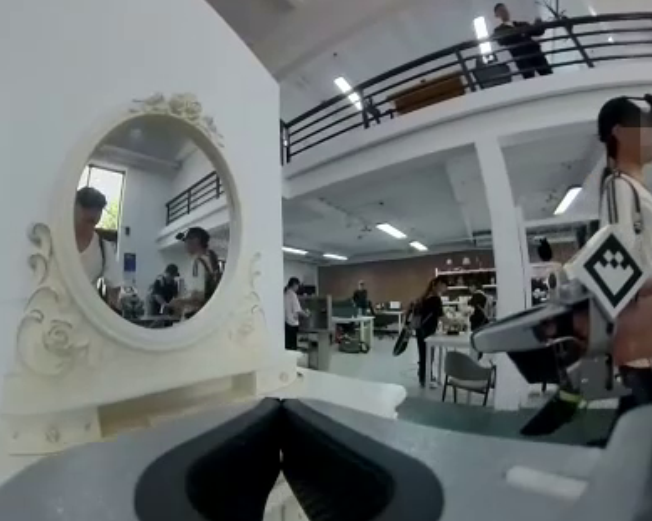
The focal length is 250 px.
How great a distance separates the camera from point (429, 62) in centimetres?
275.6

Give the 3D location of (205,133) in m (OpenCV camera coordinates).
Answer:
(-0.344, -0.388, 0.657)

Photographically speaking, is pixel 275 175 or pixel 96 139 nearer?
pixel 96 139

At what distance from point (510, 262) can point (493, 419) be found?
1327 mm

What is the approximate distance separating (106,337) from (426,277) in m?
6.20

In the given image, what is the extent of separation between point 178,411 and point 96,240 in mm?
433

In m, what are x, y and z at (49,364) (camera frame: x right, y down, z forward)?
(-0.518, 0.197, 0.283)

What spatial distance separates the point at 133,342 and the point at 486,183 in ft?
8.89

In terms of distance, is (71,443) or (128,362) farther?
(128,362)

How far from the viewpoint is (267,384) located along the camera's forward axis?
62.8 cm

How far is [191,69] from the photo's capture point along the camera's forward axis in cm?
64.7

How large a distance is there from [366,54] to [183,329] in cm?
555.8

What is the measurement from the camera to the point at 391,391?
2.194 feet

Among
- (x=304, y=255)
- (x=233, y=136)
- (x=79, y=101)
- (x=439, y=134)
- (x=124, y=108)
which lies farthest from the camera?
(x=304, y=255)

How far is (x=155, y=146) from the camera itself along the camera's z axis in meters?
0.56

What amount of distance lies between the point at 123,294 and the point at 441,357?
3.34 metres

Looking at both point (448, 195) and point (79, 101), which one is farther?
point (448, 195)

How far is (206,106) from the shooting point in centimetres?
68.4

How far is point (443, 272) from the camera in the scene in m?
5.82

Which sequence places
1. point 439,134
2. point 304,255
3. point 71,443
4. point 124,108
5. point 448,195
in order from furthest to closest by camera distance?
point 304,255, point 448,195, point 439,134, point 124,108, point 71,443

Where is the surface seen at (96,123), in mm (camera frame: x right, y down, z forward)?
(-515, -339, 404)

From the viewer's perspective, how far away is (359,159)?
2.94 m

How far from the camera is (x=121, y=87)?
0.45 meters
